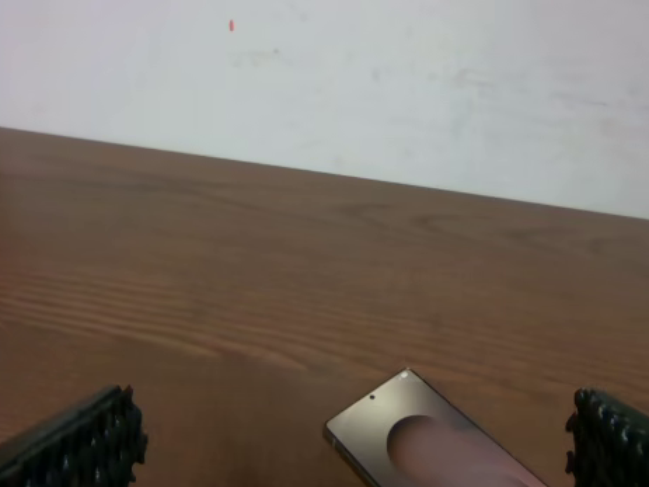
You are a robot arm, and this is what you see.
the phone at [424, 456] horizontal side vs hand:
Right.
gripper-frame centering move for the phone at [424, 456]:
Right: 0.035 m, down: 0.148 m.
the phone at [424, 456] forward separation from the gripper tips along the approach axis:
0.112 m.
